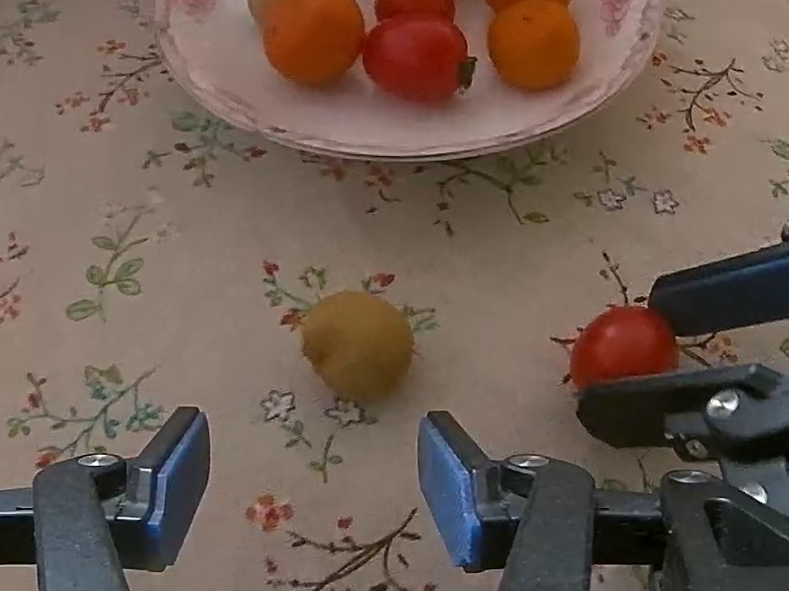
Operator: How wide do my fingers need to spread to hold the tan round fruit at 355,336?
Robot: 27 mm
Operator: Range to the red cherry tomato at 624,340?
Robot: 169 mm
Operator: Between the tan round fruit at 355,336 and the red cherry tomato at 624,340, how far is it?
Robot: 67 mm
